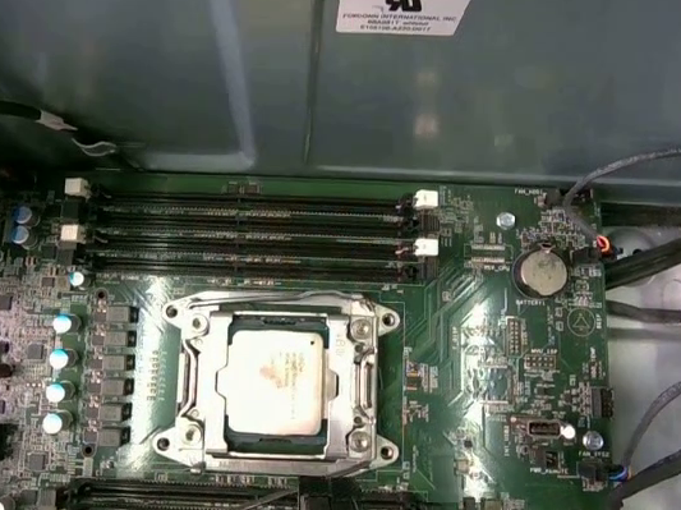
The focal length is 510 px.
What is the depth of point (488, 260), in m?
0.224
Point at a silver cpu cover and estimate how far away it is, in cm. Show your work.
Position in the image: (277, 391)
Edges: (180, 382), (376, 384)
Size in pixels = √((376 − 180)² + (384 − 382)²) = 196 px
Real size ≈ 8.3 cm
Depth = focal length × real size / size in pixels = 510 × 8.3 / 196 = 21.6 cm
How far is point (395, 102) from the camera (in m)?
0.164
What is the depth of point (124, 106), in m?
0.181
